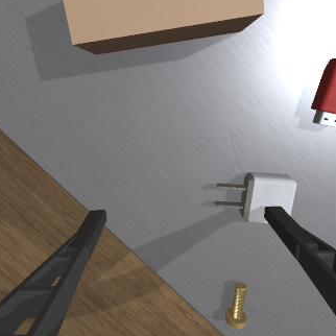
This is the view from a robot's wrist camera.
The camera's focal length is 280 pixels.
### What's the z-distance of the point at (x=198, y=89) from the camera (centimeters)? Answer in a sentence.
From the viewpoint of this photo, the point at (x=198, y=89) is 17.0 cm away.

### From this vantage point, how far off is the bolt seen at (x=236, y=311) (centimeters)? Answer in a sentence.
The distance between the lens and the bolt seen at (x=236, y=311) is 20.4 cm.

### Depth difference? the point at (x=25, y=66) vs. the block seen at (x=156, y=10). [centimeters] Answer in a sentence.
In this image, the point at (x=25, y=66) is behind the block seen at (x=156, y=10) by roughly 4.6 cm.

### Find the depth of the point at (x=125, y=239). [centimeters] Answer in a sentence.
The image puts the point at (x=125, y=239) at a depth of 20.1 cm.

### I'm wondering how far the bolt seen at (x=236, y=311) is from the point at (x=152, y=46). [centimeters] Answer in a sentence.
The distance of the point at (x=152, y=46) from the bolt seen at (x=236, y=311) is about 19.2 cm.

